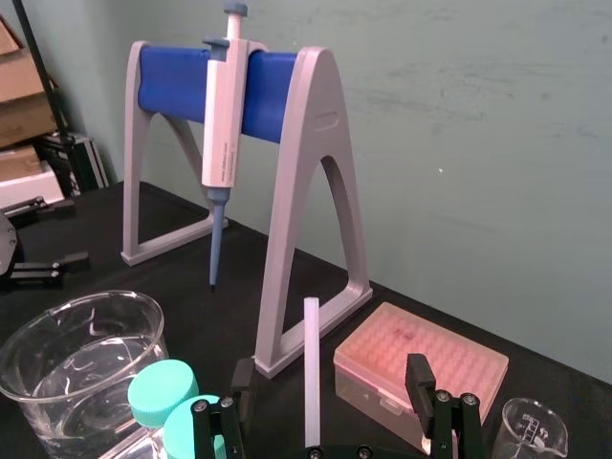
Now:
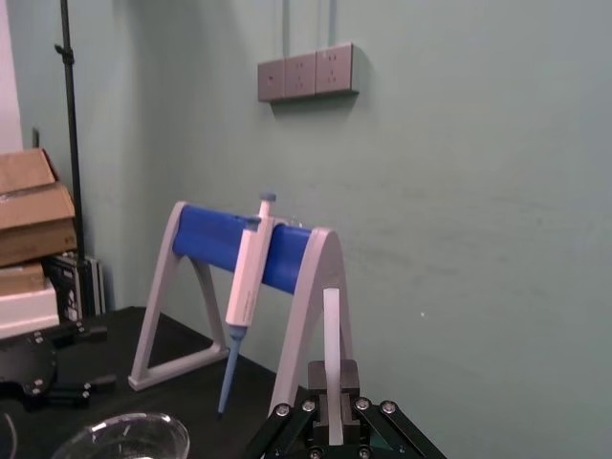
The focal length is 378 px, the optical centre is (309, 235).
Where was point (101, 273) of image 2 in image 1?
[97, 151]
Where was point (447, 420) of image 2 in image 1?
[461, 279]
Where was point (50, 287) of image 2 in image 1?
[48, 170]
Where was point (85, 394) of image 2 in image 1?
[54, 273]
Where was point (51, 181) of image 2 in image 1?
[14, 48]
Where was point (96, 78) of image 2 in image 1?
out of view
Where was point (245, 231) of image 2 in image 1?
[210, 62]
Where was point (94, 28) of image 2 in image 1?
out of view
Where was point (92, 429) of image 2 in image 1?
[53, 312]
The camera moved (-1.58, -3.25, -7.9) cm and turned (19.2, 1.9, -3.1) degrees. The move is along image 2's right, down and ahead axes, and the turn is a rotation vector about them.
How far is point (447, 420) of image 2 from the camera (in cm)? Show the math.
Same point in image 1: (461, 279)
Lens distortion: small
With the camera's turn undone = (461, 279) rotated by (-19.2, -1.9, 3.1) degrees = (455, 425)
Parallax in x = 455 − 447 = 8 px, too small to triangulate
Estimated depth ≈ 71.9 cm
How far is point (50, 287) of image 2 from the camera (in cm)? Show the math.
Same point in image 1: (48, 170)
Lens distortion: small
With the camera's turn undone = (48, 170) rotated by (-19.2, -1.9, 3.1) degrees = (32, 283)
Parallax in x = 32 − 50 = -18 px
Pixels from centre = 32 − 309 = -277 px
Depth = (focal length × move right − pixels from centre × move ahead) ÷ parallax = (378 × (-1.58) − (-277) × (-7.9)) ÷ (-18) = (-597.24 − 2188.3) ÷ (-18) = -2785.54 ÷ (-18) = 154.8 cm
